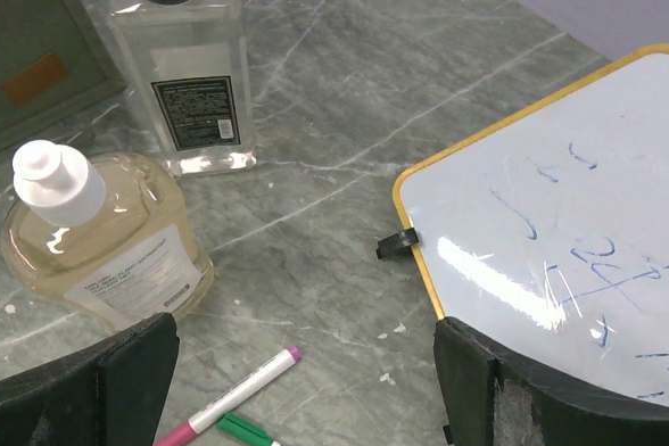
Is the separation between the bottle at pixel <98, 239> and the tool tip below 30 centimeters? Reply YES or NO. YES
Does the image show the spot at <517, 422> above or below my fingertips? below
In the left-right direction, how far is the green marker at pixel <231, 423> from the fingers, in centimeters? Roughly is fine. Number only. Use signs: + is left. +6
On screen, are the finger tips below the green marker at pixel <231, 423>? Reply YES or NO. NO
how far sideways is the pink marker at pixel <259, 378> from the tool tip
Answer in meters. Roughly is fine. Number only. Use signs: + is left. +0.04
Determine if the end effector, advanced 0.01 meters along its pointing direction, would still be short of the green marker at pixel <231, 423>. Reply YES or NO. YES
